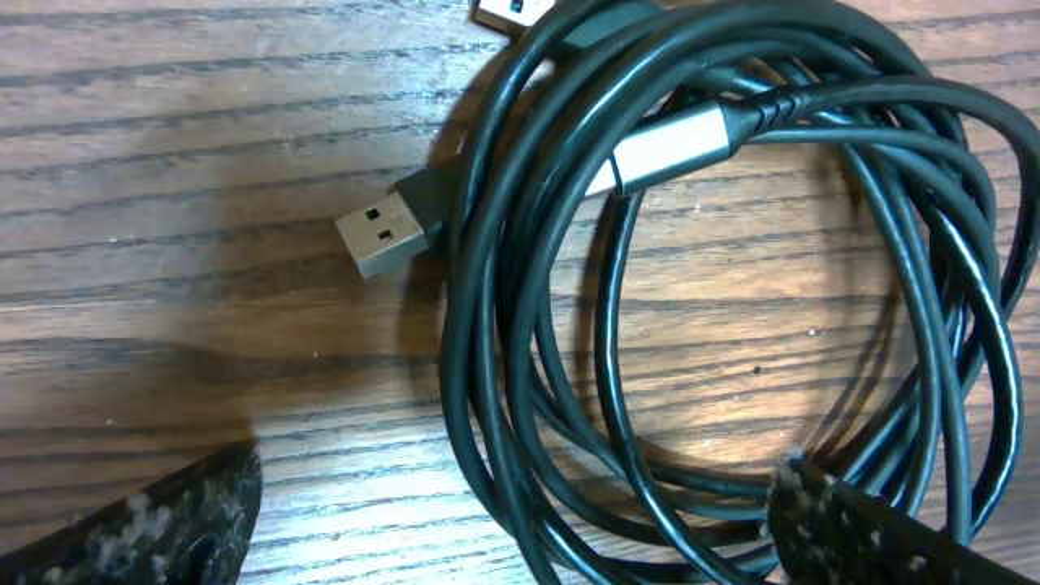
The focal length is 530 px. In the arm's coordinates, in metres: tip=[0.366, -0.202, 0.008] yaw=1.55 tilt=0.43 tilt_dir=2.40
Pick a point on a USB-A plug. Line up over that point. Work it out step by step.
USB-A plug: pixel (387, 228)
Spot straight below the gripper: (512, 475)
Error right in the picture ≈ -0.021 m
Error up in the picture ≈ 0.045 m
Picture right, in the arm's axes = (cos(yaw), sin(yaw)) = (cos(1.55), sin(1.55)) = (0.021, 1.000)
Picture up, in the arm's axes = (-sin(yaw), cos(yaw)) = (-1.000, 0.021)
Move = error right · picture right + error up · picture up = -0.021 · (0.021, 1.000) + 0.045 · (-1.000, 0.021) = (-0.045, -0.020) m
Target = tip + move = (0.366, -0.202) + (-0.045, -0.020) = (0.321, -0.222) m
Length of the move = √((-0.045)² + (-0.020)²) = 0.049 m
Lined up to begin with (within 0.02 m)? 0.049 ≥ 0.02, so no
